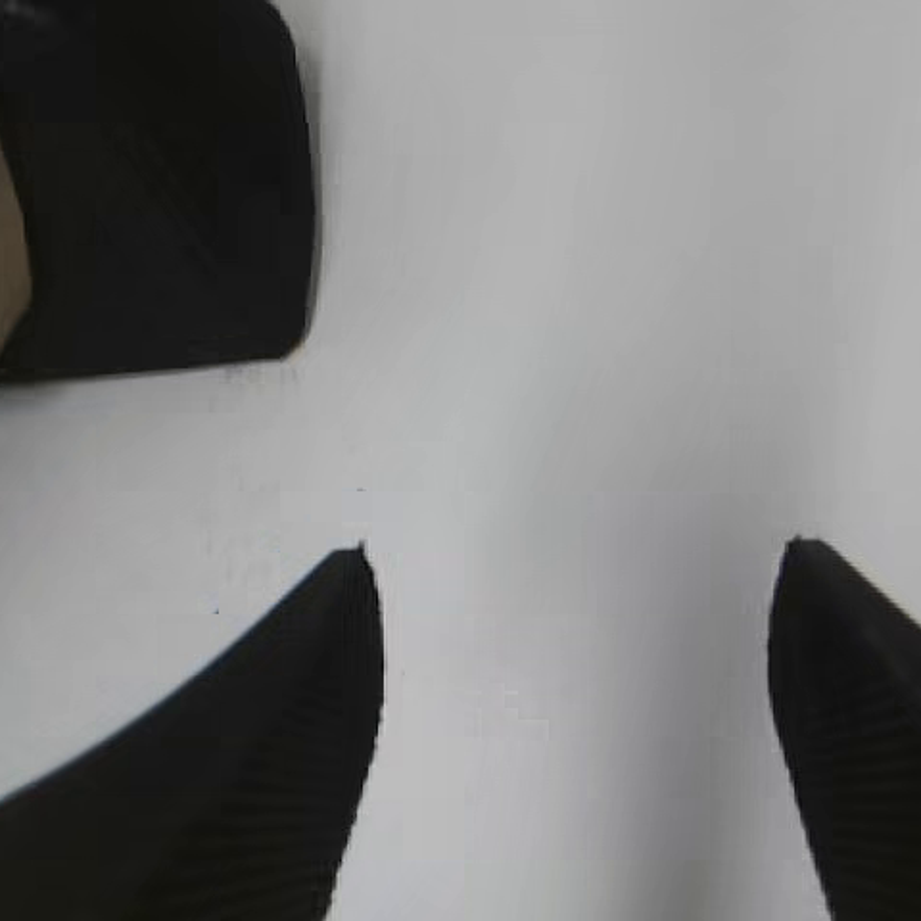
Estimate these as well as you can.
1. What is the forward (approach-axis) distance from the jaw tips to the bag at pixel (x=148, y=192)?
21.9 centimetres
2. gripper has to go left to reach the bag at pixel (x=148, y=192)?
yes
